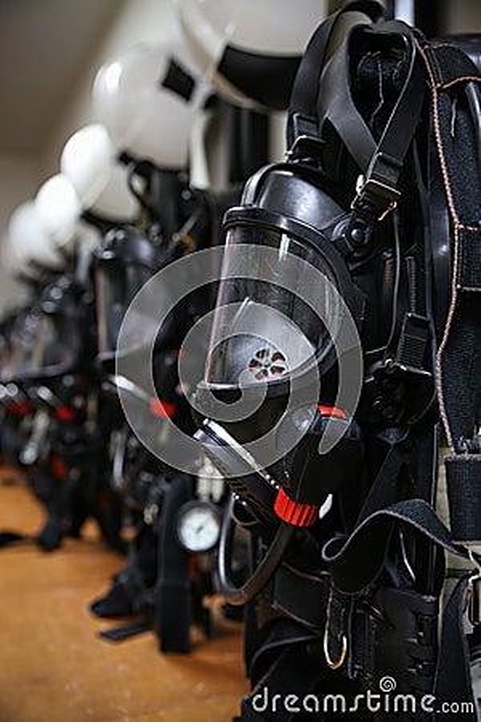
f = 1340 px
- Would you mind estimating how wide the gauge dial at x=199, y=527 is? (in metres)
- 0.056 m.
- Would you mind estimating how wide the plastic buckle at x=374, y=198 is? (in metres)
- 0.035 m.
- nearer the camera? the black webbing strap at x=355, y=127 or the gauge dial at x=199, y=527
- The black webbing strap.
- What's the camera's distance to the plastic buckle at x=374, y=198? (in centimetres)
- 112.5 cm.
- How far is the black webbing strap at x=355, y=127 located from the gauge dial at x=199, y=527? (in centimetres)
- 72.2 cm.
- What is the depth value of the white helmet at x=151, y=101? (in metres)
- 1.851 m.
